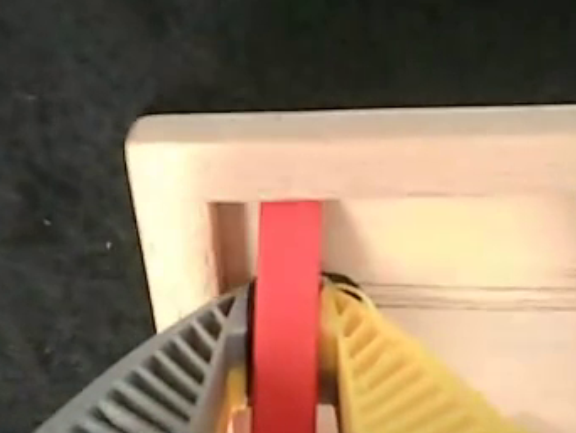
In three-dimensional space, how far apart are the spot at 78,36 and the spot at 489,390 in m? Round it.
0.09 meters.
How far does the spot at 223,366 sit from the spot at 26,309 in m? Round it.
0.04 meters.
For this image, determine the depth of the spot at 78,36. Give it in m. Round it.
0.11 meters.
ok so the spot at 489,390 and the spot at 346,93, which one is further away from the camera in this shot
The spot at 489,390.
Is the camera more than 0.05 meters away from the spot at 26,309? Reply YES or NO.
YES.
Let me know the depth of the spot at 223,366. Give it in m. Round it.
0.11 meters.
